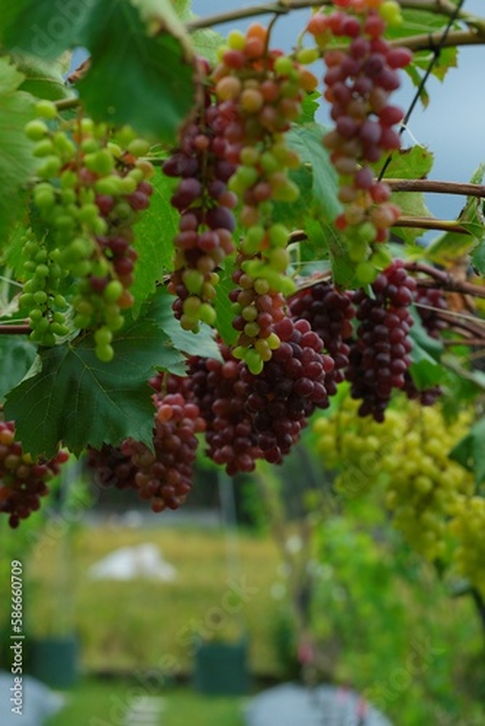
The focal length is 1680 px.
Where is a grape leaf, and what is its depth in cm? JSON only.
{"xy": [92, 392], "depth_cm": 134.4}
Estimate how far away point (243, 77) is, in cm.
99.4
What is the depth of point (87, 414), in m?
1.346
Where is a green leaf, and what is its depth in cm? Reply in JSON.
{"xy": [154, 240], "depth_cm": 132.0}
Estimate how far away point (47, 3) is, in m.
1.006
